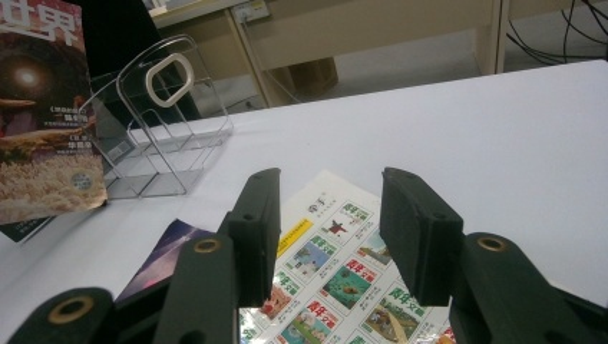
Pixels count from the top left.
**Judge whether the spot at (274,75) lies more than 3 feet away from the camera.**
yes

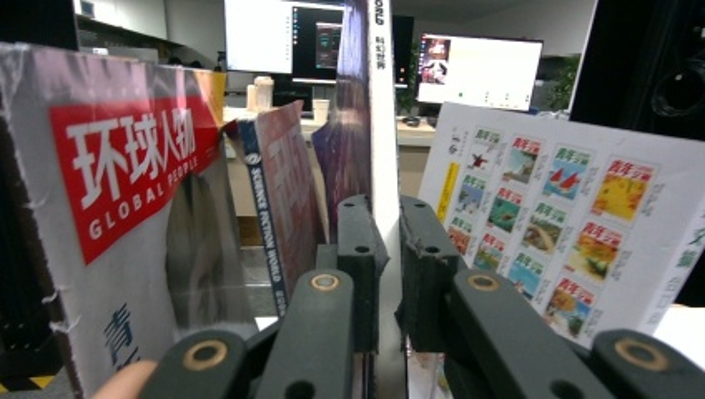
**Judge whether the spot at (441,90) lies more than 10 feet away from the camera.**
no

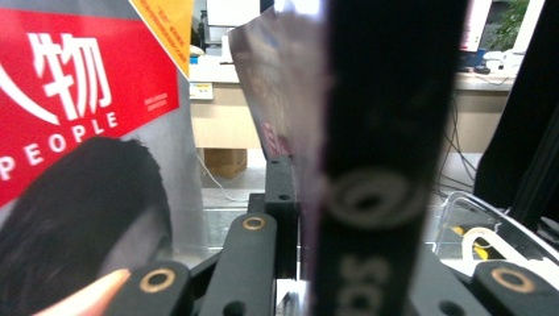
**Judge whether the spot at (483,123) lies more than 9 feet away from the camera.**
no

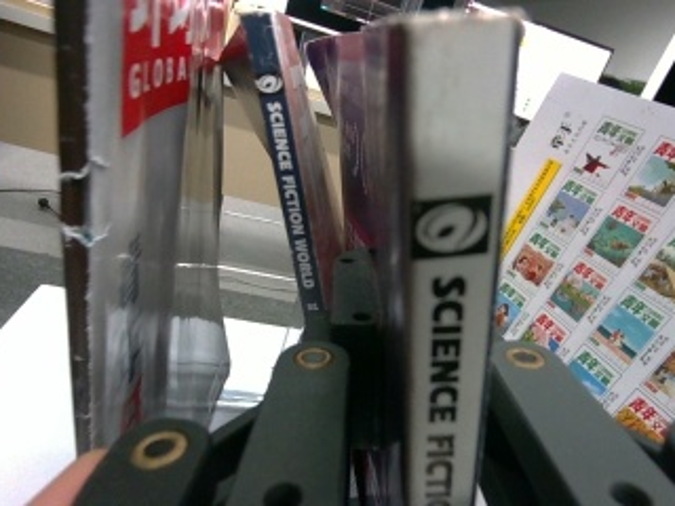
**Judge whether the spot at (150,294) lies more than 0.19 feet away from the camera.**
yes

